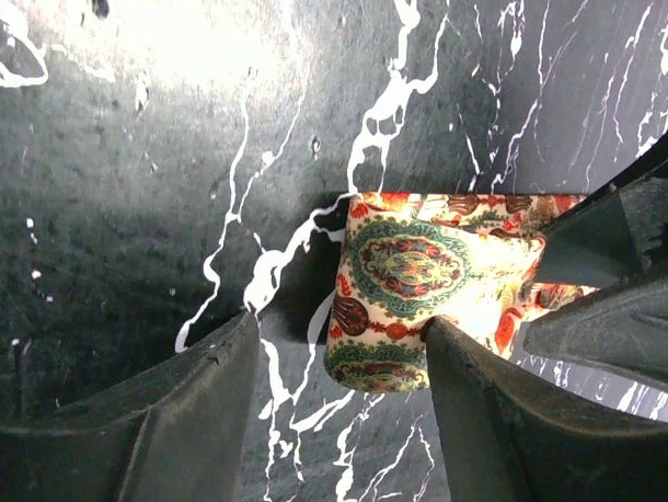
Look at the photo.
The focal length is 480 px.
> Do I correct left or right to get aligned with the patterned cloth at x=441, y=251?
right
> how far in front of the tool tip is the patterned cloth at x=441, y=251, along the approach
0.4 inches
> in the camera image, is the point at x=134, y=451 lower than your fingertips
yes
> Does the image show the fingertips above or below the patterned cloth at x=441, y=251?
below
